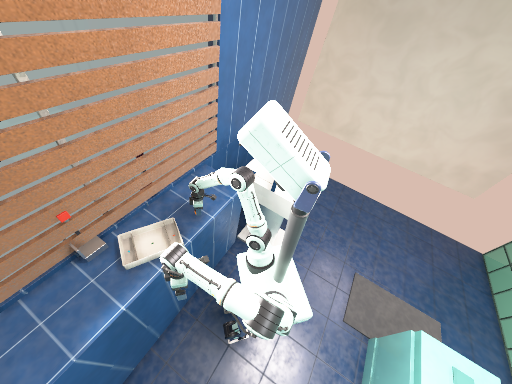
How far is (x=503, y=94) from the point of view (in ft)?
8.21

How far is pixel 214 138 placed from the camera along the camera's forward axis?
150.2 cm

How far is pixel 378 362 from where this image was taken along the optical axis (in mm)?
1473

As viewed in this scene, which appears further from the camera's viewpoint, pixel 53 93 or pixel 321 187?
pixel 53 93

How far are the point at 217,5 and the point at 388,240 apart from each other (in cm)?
269.9

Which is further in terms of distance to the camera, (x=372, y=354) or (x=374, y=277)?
(x=374, y=277)

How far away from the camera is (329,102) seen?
356.6 centimetres

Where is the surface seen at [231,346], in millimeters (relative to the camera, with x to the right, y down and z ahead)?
(-181, 1140, 1522)

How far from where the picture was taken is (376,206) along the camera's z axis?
2790mm

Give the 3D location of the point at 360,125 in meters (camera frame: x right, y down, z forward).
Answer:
(1.785, -1.136, 3.523)

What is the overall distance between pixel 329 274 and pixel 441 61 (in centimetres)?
300.6

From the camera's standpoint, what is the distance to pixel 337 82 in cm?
333.0

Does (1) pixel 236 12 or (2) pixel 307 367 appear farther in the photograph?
(2) pixel 307 367

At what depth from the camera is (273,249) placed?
1.16m

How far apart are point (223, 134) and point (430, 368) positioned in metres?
1.96

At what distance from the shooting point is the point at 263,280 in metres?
1.01

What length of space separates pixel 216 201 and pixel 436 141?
3554 mm

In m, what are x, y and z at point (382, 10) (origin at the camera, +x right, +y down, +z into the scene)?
(1.605, -2.303, 2.617)

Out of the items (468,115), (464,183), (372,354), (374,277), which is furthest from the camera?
(464,183)

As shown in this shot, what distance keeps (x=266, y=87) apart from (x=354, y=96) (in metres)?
2.19

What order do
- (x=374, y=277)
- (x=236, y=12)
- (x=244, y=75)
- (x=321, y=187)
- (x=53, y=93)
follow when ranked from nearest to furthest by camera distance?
(x=321, y=187) → (x=53, y=93) → (x=236, y=12) → (x=244, y=75) → (x=374, y=277)

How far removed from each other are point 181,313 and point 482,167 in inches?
170.43

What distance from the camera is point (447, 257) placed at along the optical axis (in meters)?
2.41
